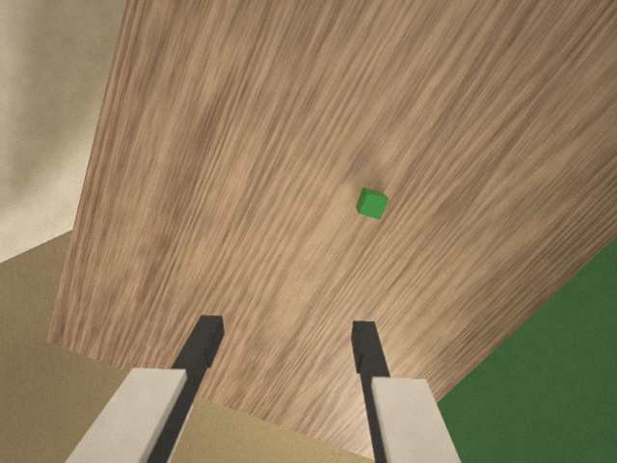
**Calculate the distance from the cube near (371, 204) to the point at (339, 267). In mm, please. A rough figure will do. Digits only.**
109

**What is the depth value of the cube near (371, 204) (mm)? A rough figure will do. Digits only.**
319

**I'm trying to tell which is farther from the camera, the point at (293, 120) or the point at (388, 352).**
point at (388, 352)

